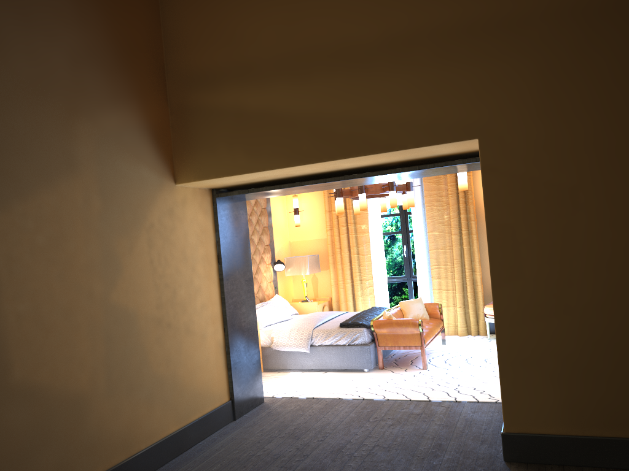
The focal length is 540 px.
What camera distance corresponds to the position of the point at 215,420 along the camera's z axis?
15.9 feet

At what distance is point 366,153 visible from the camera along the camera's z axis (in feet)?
13.1

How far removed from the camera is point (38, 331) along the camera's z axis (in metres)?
3.26

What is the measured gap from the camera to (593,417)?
137 inches

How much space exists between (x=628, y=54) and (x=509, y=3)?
81 centimetres

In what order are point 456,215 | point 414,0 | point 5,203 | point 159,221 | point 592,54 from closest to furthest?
point 5,203
point 592,54
point 414,0
point 159,221
point 456,215

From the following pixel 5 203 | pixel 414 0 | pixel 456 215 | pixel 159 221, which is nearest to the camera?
pixel 5 203

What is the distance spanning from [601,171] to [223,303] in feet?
10.9

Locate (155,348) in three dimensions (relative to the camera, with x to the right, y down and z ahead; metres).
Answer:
(-1.23, 0.79, 4.21)

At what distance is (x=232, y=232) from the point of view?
17.6ft

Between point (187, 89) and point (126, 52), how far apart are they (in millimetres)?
558

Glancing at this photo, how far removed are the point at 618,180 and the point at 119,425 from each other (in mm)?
3675

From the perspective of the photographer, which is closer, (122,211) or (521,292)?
(521,292)

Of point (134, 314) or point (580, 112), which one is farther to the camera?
point (134, 314)

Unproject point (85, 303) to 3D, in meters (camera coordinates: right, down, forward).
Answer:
(-1.52, 0.37, 3.61)

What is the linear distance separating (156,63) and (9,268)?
2224 millimetres

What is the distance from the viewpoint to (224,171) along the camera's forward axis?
4.45 metres

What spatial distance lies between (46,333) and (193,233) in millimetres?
1726

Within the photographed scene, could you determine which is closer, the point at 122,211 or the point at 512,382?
the point at 512,382

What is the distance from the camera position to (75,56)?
3.71 metres

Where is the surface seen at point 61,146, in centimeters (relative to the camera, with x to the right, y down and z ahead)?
(-164, -65, 353)

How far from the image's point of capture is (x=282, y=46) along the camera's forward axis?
422 cm

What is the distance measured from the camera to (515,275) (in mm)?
3636
